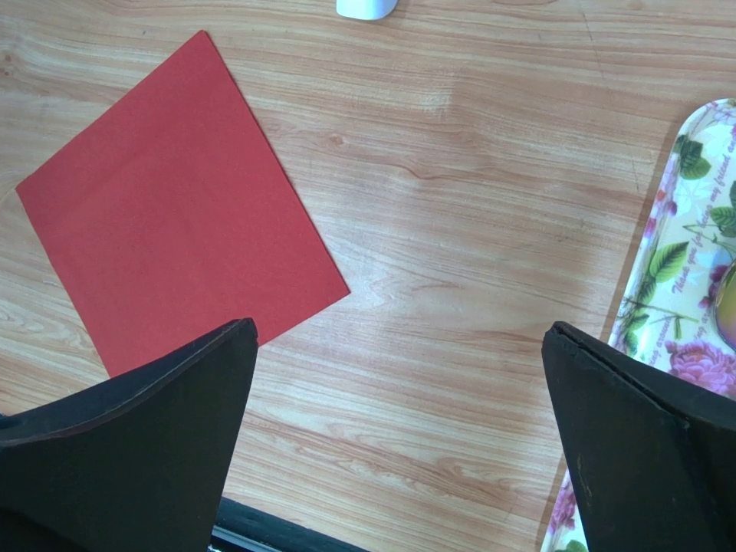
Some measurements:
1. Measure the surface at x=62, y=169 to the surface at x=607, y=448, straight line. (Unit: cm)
41.1 centimeters
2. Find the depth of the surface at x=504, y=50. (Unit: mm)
279 millimeters
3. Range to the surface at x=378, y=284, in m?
0.313 meters
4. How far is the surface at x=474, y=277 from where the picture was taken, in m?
0.295 meters
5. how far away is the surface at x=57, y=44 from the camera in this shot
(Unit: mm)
375 millimeters
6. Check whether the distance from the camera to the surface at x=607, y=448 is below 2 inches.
no
